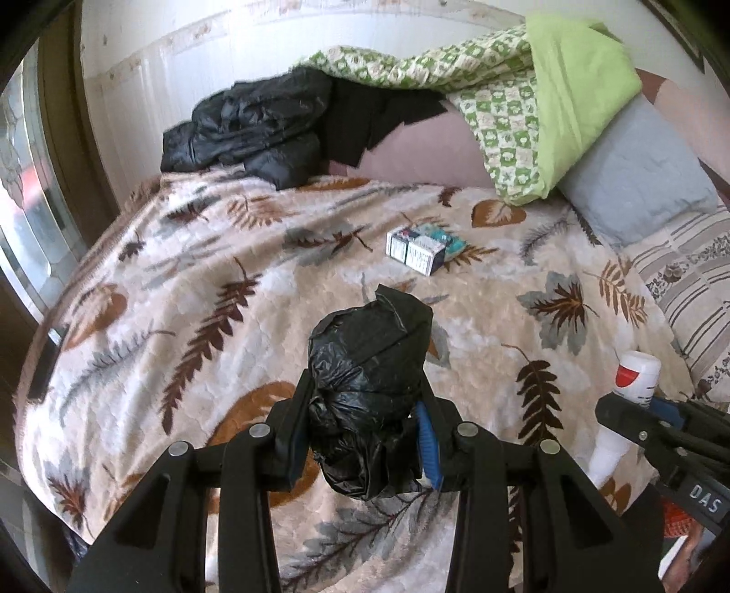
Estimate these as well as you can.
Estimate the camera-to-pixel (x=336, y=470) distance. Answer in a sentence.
The range from the camera to pixel (x=336, y=470) is 3.6 in.
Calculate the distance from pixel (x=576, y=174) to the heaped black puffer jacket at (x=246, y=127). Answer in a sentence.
The real-world distance between pixel (x=576, y=174) and the heaped black puffer jacket at (x=246, y=127) is approximately 29.8 in.
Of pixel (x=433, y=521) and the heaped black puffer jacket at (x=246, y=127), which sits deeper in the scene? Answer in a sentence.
Of pixel (x=433, y=521) and the heaped black puffer jacket at (x=246, y=127), the camera is farther from the heaped black puffer jacket at (x=246, y=127).
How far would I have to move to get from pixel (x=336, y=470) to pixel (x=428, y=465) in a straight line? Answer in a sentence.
The actual distance between pixel (x=336, y=470) and pixel (x=428, y=465) is close to 1.4 in.
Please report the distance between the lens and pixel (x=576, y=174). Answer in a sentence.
From the viewpoint of this photo, pixel (x=576, y=174) is 18.1 in away.
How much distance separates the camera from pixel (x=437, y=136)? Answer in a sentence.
In camera coordinates, pixel (x=437, y=136) has a depth of 22.0 in.
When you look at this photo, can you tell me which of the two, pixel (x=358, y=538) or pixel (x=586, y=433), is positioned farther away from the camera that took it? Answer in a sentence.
Of pixel (x=358, y=538) and pixel (x=586, y=433), the one sitting further away is pixel (x=586, y=433).
